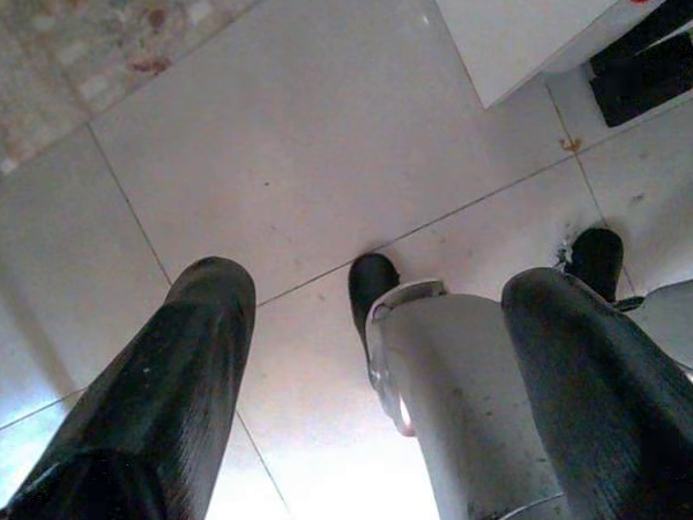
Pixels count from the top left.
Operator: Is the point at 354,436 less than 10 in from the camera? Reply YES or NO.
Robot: NO.
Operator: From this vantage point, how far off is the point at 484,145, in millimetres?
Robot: Around 602 mm.
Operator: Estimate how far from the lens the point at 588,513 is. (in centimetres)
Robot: 7.2 cm.
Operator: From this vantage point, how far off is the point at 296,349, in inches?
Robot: About 25.2 in.
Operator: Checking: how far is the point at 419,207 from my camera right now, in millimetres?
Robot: The depth is 614 mm.
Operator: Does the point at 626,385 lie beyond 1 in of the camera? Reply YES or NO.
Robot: YES.
